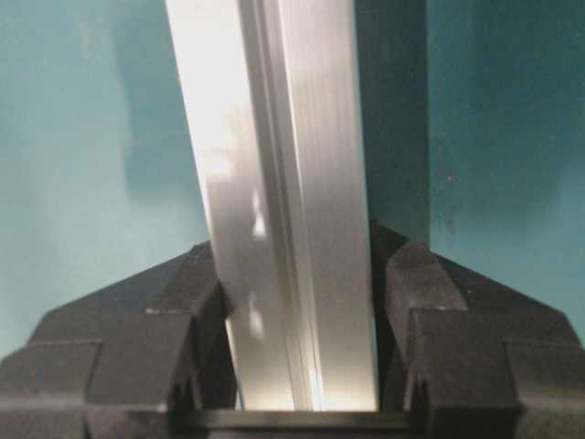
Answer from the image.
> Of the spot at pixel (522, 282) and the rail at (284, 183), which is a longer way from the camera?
spot at pixel (522, 282)
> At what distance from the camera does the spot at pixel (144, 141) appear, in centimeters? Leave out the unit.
16.4
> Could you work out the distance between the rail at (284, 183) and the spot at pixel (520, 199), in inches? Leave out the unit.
3.5
